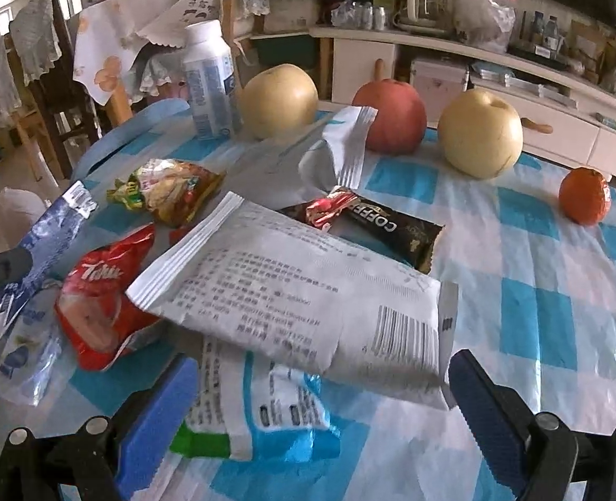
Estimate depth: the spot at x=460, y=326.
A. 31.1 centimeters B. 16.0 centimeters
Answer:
B
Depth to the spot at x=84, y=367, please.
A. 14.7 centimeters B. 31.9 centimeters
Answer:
A
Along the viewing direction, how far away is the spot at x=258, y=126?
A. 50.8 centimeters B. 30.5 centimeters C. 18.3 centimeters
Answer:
B
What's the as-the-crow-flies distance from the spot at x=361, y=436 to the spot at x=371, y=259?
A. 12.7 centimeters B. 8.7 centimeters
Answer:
B
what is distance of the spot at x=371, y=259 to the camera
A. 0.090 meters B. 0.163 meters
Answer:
B
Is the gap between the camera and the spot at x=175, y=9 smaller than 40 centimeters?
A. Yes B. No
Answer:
B
